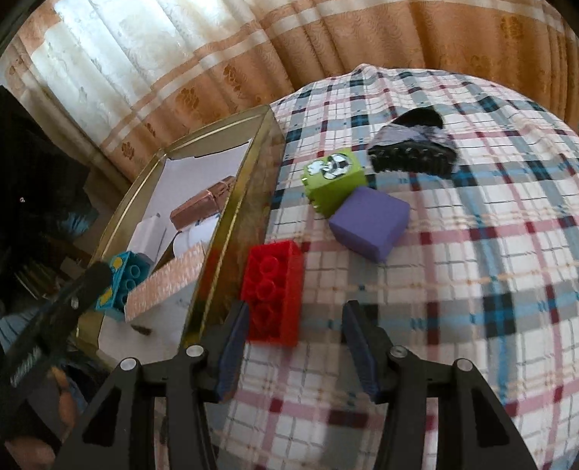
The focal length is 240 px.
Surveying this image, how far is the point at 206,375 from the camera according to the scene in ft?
0.196

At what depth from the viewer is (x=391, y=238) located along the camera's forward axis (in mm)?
125

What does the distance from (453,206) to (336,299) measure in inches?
4.04

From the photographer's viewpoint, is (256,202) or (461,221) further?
(256,202)

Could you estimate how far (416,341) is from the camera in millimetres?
99

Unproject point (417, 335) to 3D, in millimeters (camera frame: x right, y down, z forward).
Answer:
(66, 51, 100)

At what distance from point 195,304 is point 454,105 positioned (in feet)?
0.990

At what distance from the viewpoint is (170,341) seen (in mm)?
149

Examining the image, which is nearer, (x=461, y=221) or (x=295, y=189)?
(x=461, y=221)

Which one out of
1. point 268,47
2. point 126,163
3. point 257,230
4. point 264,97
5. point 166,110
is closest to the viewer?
point 257,230

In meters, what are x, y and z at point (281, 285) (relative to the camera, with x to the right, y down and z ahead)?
(-0.005, 0.028, 0.130)

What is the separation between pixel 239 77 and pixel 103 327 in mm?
607

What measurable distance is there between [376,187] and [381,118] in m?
0.108

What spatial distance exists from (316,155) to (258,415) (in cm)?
22.4

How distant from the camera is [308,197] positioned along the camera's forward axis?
160mm

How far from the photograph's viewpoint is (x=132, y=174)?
835mm

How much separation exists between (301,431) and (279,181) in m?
0.206

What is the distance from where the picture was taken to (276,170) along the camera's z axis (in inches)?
8.78

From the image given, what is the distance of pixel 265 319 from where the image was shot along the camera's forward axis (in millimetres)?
119

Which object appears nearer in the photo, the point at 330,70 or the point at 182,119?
the point at 330,70

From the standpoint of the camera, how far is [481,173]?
0.132 meters

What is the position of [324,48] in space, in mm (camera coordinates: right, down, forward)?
(73, -415, 394)

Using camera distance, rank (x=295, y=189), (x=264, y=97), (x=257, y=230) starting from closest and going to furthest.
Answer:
1. (x=257, y=230)
2. (x=295, y=189)
3. (x=264, y=97)
